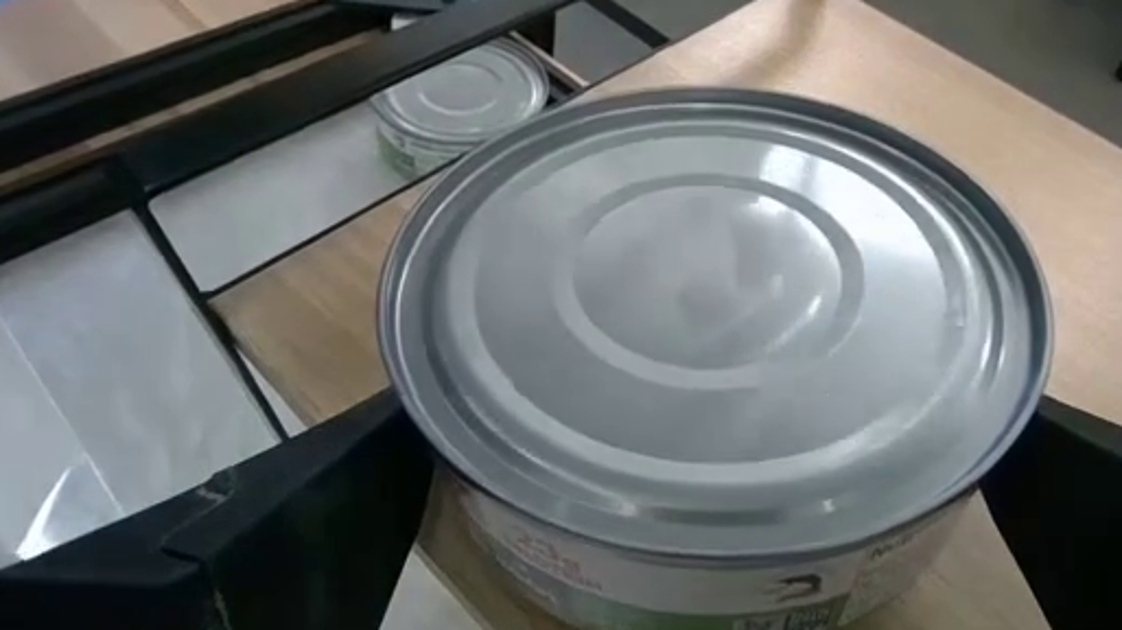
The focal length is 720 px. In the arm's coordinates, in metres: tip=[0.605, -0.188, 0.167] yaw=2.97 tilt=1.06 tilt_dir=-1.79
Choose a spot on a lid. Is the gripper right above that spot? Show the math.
Lid: pixel (716, 333)
Where the gripper would land: (718, 419)
Error right in the picture: about -0.003 m
Error up in the picture: about 0.002 m
Picture right, in the arm's axes = (cos(yaw), sin(yaw)) = (cos(2.97), sin(2.97)) = (-0.985, 0.171)
Picture up, in the arm's axes = (-sin(yaw), cos(yaw)) = (-0.171, -0.985)
Move = error right * picture right + error up * picture up = -0.003 * (-0.985, 0.171) + 0.002 * (-0.171, -0.985) = (0.003, -0.002) m
Target = tip + move = (0.605, -0.188) + (0.003, -0.002) = (0.608, -0.190) m
Length of the move = sqrt(0.003^2 + (-0.002)^2) = 0.004 m
Lined up (within 0.02 m)? 0.004 < 0.02, so yes
